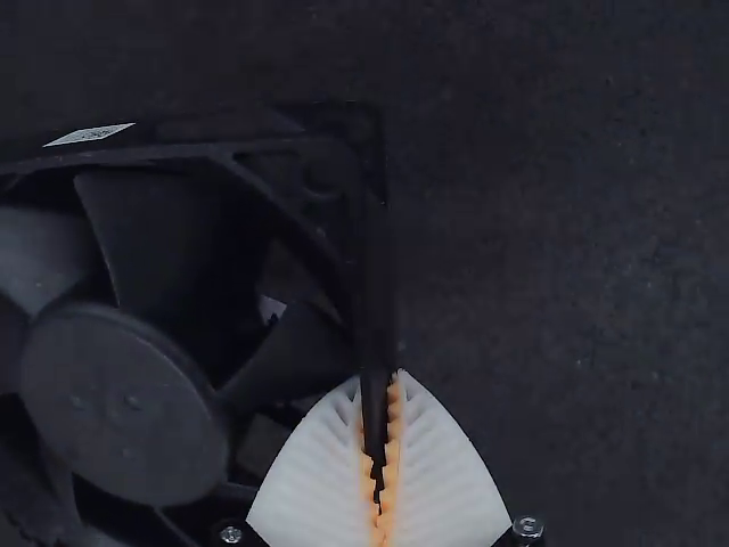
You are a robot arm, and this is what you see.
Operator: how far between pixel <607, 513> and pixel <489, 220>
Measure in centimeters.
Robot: 11.7 centimeters.
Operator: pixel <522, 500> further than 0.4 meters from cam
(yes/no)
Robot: No.
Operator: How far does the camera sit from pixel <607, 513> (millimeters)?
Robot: 200 millimeters.
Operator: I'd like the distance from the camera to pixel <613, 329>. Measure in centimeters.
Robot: 17.7 centimeters.
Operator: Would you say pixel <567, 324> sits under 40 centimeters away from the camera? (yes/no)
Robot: Yes.
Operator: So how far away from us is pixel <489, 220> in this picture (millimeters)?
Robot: 174 millimeters.
